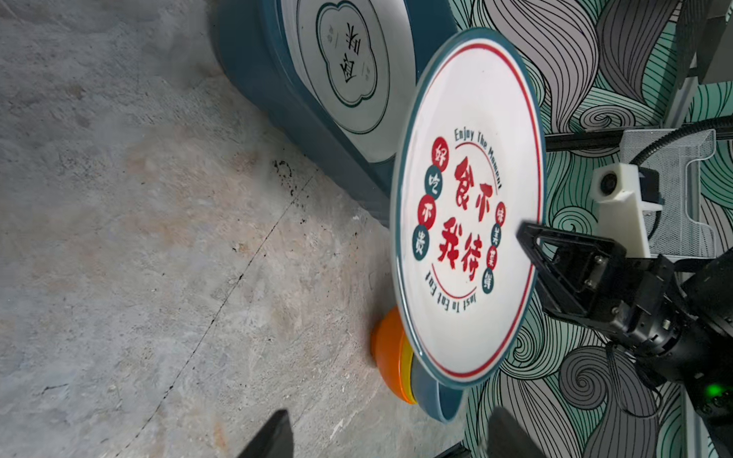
- depth of point (x=710, y=224): 0.663 m.
- the white plate at (x=468, y=210) z distance from camera: 0.214 m.
- distance camera to point (x=127, y=86): 0.192 m.
- line length the white plate at (x=468, y=210) to point (x=23, y=137): 0.225 m.
- point (x=23, y=137) depth estimate: 0.161 m.
- deeper of point (x=549, y=435) and point (x=158, y=404): Point (x=549, y=435).
- camera range to point (x=70, y=217): 0.174 m.
- point (x=58, y=335) camera depth: 0.172 m.
